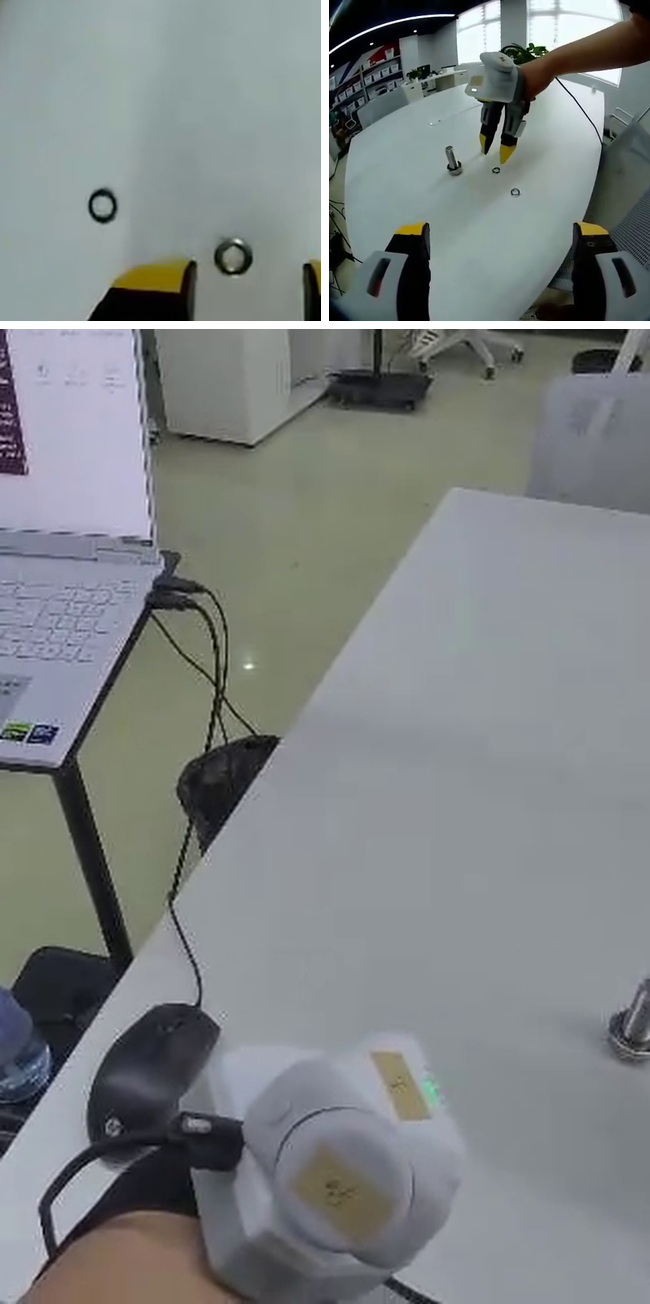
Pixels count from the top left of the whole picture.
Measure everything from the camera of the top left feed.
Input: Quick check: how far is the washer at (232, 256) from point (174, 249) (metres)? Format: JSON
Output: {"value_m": 0.029}
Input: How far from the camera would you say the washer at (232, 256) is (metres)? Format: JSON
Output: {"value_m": 0.149}
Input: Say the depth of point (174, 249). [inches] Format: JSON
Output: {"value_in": 6.2}
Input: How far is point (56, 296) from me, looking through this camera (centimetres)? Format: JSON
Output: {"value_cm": 16.7}
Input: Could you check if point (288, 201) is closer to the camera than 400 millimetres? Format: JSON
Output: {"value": true}
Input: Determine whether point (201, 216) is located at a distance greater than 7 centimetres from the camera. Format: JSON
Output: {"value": true}
